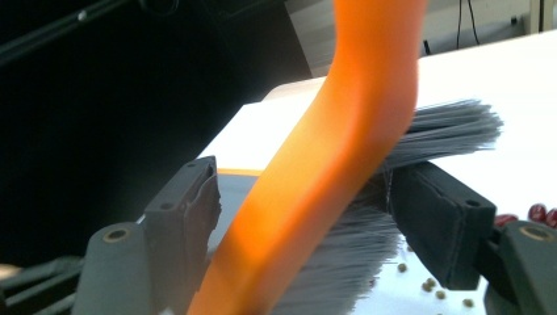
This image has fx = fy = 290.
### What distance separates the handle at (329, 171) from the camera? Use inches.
Around 2.9 inches.

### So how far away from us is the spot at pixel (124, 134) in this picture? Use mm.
Around 1100 millimetres.

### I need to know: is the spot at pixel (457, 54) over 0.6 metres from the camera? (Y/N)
N

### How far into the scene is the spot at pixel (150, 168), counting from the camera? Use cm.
About 118.0 centimetres.

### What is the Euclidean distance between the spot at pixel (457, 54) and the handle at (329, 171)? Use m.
Looks like 0.426 metres.

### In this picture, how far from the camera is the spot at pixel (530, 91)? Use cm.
26.2 centimetres, roughly.

